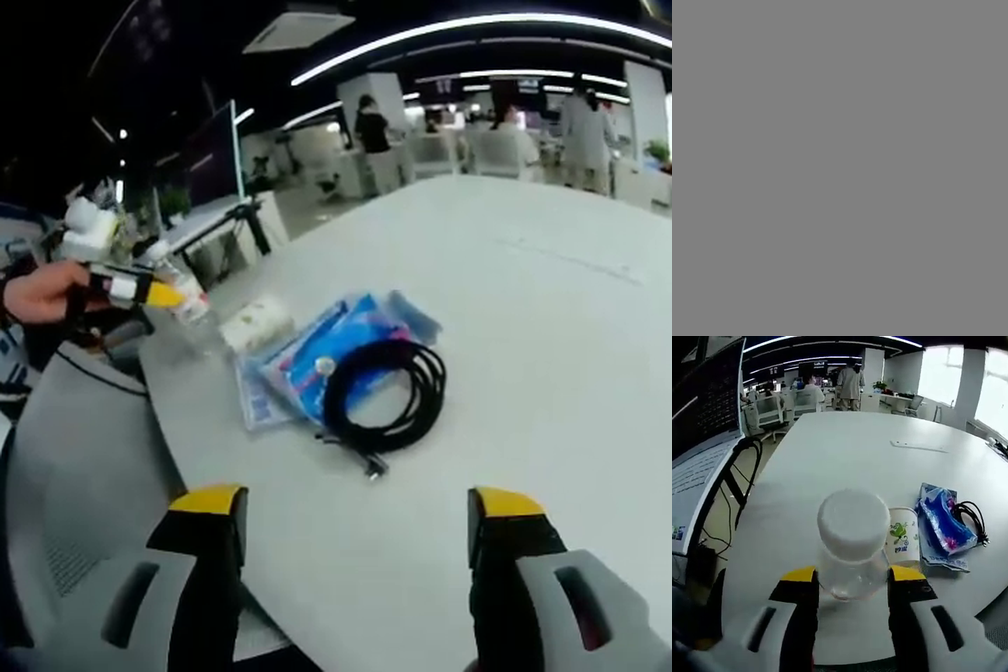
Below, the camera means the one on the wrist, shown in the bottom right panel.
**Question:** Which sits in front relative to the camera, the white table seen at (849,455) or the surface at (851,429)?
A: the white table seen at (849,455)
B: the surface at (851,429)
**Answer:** A: the white table seen at (849,455)

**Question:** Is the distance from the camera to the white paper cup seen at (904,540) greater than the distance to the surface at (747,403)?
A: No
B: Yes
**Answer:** A: No

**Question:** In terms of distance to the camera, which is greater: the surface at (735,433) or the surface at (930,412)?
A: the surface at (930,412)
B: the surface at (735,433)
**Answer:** A: the surface at (930,412)

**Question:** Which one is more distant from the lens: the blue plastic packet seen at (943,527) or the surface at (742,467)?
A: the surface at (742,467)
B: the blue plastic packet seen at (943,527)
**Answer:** A: the surface at (742,467)

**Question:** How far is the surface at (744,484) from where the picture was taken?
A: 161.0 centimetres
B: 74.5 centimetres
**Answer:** A: 161.0 centimetres

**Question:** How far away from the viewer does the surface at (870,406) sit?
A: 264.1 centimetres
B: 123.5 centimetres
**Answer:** A: 264.1 centimetres

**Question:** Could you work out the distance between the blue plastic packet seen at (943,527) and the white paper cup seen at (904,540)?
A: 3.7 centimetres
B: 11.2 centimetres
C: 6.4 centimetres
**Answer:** B: 11.2 centimetres

